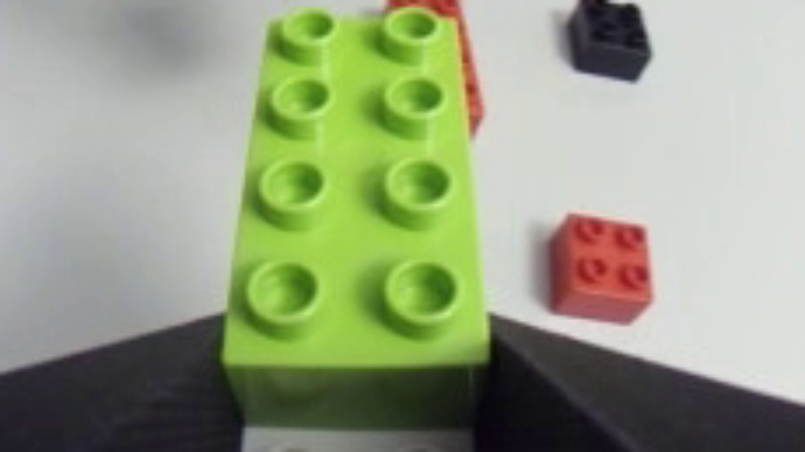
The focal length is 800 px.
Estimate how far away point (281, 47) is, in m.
0.129
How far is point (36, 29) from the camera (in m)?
0.306
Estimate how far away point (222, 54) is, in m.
0.315
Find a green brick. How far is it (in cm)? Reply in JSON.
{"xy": [355, 338], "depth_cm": 9.5}
